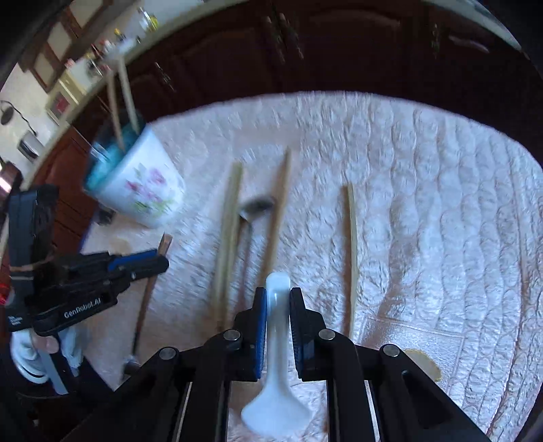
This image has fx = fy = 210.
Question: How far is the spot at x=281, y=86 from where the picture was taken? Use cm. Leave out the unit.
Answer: 50.2

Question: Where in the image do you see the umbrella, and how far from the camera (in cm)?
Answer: no umbrella in this image

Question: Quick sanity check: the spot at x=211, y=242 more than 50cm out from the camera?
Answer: nope

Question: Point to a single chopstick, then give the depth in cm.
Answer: x=353, y=258, 17.0cm

